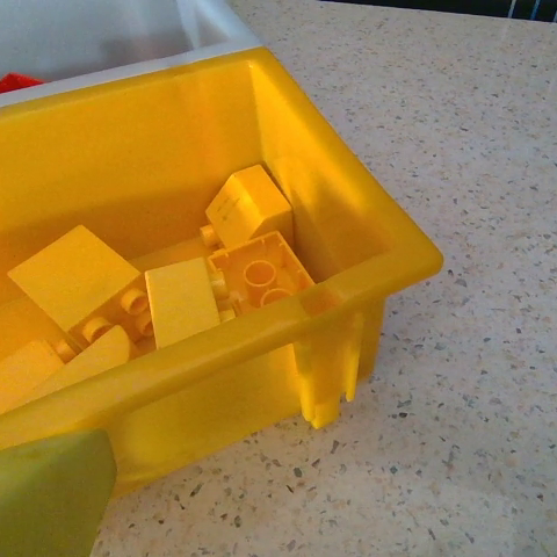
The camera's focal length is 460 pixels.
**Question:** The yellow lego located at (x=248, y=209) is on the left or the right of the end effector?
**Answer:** Left.

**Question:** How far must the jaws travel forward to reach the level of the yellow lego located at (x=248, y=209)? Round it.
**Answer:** 11 centimeters.

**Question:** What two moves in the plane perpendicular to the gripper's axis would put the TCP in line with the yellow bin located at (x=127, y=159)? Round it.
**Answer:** Left: 8 centimeters, then up: 4 centimeters.

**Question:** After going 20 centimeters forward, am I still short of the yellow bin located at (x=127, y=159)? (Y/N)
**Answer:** N.

